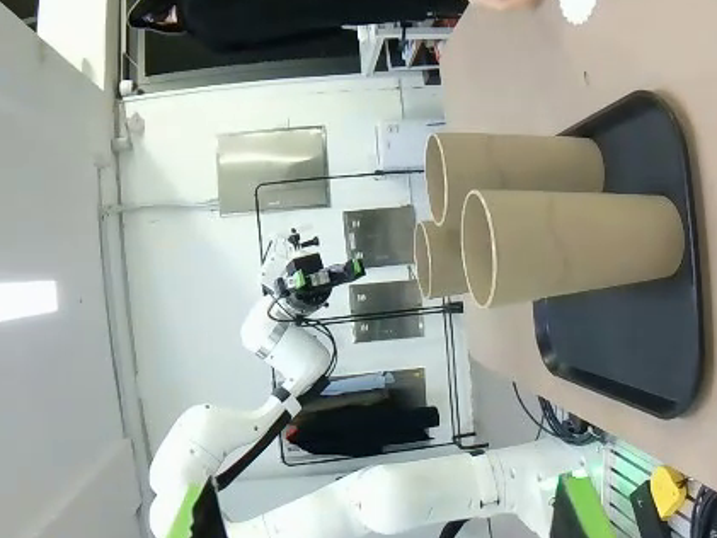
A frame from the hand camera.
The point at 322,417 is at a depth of 3.89 meters.
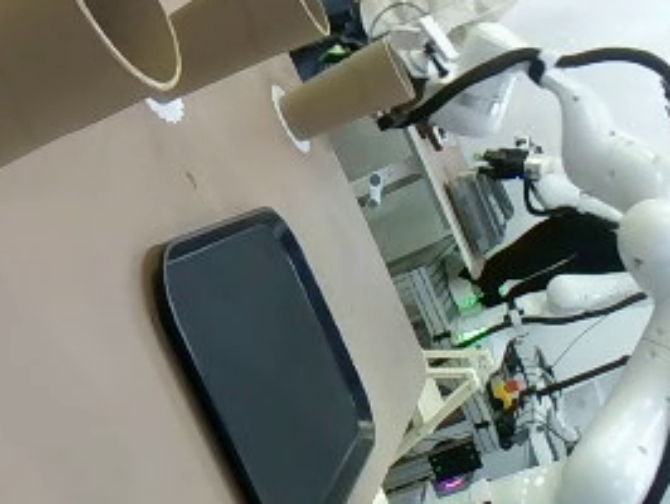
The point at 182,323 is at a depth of 0.65 meters.
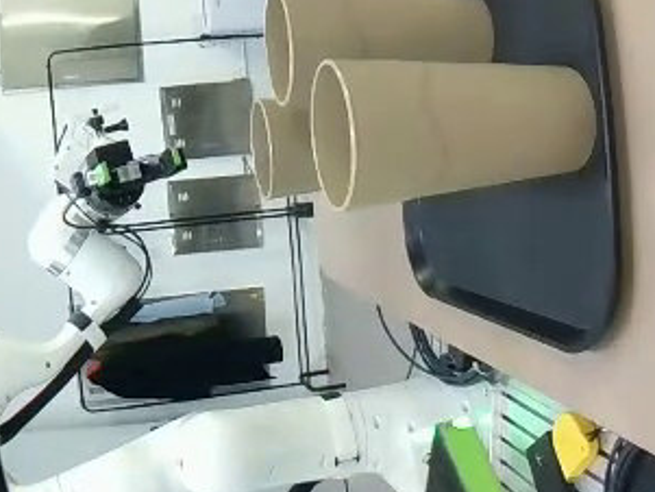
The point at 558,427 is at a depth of 0.78 meters.
